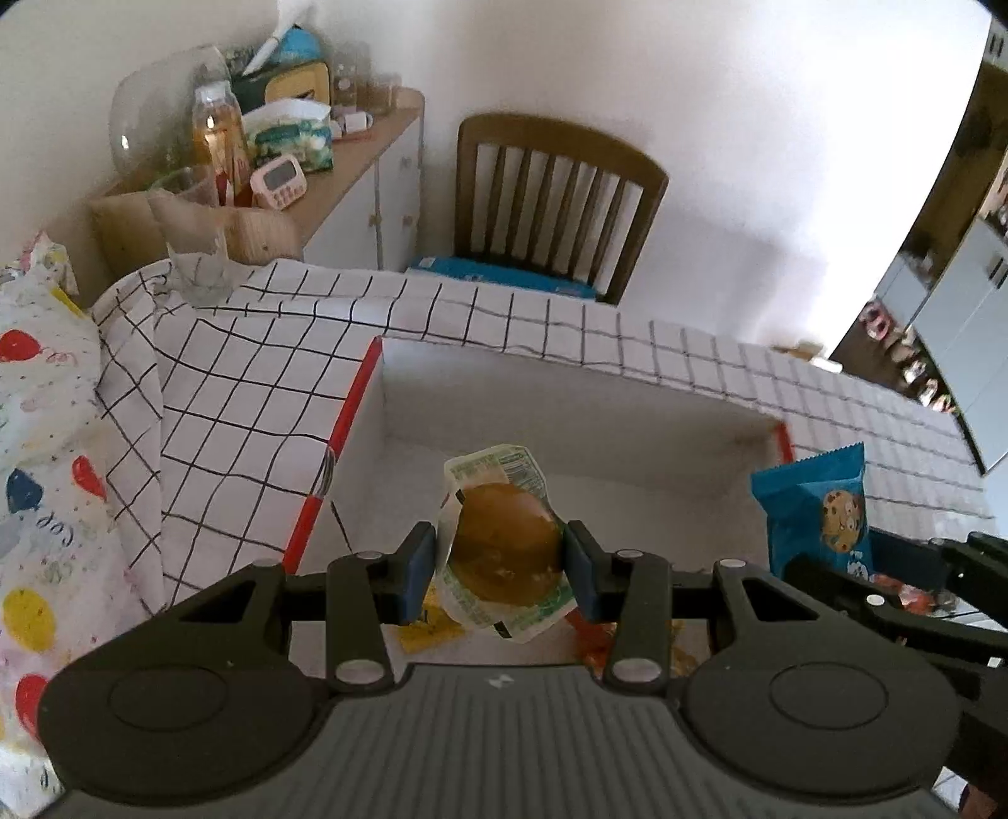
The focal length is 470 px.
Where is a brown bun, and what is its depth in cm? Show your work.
Location: (505, 547)
Opposite edges: (496, 601), (522, 489)
Apparent size = √((522 - 496)² + (601 - 489)²) = 115 px
Actual size ≈ 3.4 cm
Depth = focal length · actual size / apparent size = 470 · 3.4 / 115 = 13.9 cm
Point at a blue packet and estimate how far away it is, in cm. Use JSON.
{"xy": [813, 499], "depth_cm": 14.5}
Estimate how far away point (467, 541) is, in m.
0.129
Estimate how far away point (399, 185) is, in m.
0.802
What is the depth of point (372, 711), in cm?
5.1
